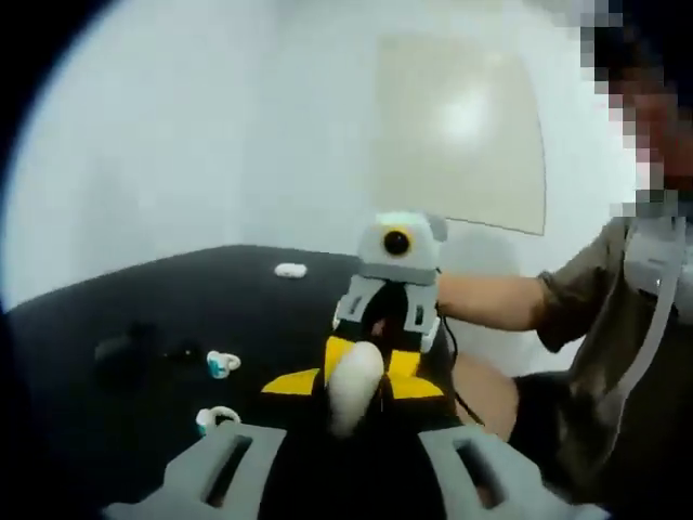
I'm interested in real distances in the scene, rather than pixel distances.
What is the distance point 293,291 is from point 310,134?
0.569m

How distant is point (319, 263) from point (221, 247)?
0.406m

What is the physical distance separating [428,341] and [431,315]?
0.080ft

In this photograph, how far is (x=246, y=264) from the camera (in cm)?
48.2

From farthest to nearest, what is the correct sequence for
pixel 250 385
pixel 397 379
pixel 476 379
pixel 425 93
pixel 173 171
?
1. pixel 425 93
2. pixel 173 171
3. pixel 476 379
4. pixel 250 385
5. pixel 397 379

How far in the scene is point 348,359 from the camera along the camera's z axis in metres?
0.107

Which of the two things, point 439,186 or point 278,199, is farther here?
point 278,199

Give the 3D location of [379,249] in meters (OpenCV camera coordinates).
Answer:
(0.023, -0.016, 0.203)

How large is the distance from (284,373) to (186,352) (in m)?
0.086

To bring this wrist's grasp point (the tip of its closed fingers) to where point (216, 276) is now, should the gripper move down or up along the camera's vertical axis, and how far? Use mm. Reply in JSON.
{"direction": "up", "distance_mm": 34}

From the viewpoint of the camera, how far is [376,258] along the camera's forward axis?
8.19 inches

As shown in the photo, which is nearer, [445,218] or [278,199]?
[445,218]

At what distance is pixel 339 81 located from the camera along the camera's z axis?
1.932 ft

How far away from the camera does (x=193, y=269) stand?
40.6 centimetres

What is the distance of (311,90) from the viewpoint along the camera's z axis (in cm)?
61.2

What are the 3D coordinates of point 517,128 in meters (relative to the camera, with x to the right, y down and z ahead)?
(0.536, -0.456, 0.502)

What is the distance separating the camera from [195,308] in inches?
9.31

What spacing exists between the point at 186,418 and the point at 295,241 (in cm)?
68.2

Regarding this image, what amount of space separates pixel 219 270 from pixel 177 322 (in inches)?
9.40

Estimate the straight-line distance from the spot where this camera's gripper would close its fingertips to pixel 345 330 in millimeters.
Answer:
55

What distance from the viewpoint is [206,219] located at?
620mm

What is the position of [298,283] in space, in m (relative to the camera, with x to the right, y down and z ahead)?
(-0.093, 0.026, 0.379)

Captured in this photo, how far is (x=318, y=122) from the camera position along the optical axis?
638 mm

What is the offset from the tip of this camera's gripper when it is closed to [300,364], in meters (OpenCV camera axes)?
(-0.040, 0.027, 0.045)

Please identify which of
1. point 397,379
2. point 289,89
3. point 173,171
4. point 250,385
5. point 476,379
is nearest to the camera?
point 397,379

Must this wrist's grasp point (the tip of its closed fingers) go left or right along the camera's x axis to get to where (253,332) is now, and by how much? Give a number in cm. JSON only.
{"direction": "left", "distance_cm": 9.7}
